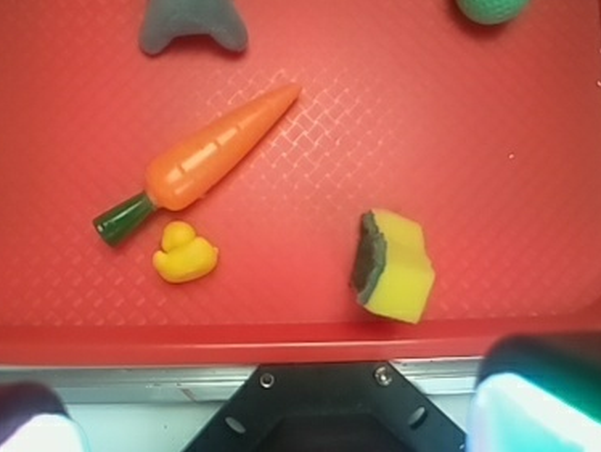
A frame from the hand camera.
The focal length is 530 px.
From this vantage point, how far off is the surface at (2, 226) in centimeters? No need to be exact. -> About 28 cm.
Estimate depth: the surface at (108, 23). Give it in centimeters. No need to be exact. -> About 29 cm.
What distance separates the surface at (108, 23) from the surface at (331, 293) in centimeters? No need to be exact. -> About 19 cm.
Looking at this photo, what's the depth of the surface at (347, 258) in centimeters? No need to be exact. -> About 28 cm.
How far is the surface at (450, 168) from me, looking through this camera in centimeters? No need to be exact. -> About 29 cm.
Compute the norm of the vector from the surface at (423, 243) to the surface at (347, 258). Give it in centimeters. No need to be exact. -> About 4 cm.
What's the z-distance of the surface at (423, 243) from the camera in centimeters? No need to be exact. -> About 26 cm.
